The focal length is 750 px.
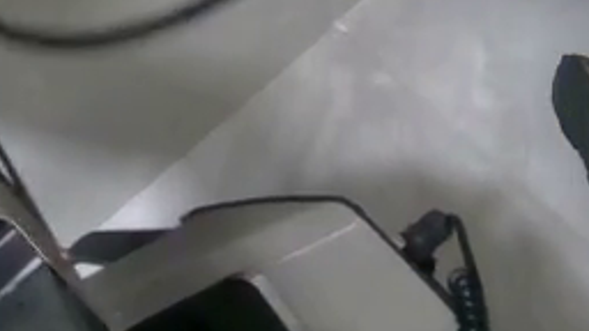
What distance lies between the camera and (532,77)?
2.753 feet

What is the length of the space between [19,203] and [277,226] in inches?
9.54

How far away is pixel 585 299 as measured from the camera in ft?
2.404

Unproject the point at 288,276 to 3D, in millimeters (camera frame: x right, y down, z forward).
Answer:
(-7, 88, 620)

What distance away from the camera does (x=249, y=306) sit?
2.010 ft

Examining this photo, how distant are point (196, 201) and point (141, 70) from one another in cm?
19.6

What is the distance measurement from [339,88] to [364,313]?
413 mm

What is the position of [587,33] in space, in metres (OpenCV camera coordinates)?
(0.311, -0.144, 0.831)

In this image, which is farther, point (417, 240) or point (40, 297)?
point (417, 240)

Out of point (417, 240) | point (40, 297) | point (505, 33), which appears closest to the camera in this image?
point (40, 297)

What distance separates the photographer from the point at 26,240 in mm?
429

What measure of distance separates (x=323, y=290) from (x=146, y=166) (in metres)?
0.440

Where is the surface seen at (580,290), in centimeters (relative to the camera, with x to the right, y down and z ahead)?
(26.0, 11.3, 73.7)

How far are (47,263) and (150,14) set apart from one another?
1.464ft

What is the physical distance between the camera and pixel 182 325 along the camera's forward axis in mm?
632

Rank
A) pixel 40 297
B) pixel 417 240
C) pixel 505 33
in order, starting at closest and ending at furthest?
pixel 40 297 < pixel 417 240 < pixel 505 33

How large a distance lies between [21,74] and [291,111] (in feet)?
1.111

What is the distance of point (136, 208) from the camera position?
1.015m

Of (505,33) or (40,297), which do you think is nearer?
(40,297)

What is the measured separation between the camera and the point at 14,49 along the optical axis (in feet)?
2.478

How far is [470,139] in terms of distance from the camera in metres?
0.840

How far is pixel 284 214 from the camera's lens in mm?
647
